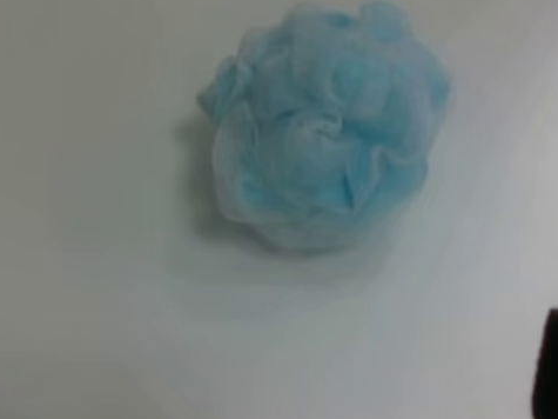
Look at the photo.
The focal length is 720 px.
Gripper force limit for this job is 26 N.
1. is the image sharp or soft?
Soft and a bit blurry
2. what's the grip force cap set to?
26 N
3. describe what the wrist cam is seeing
A light blue mesh bath pouf sits on a plain whitish surface, toward the top of the frame. A dark shape, possibly part of the gripper, pokes in at the lower right edge. The rest of the surface looks empty.
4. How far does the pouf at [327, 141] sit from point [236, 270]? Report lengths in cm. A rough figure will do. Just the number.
11
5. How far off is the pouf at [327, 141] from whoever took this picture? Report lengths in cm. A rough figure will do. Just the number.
33
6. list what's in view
A light blue mesh pouf, a pale surface and a dark shape at the right edge.
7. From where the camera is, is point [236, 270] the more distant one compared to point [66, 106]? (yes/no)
no
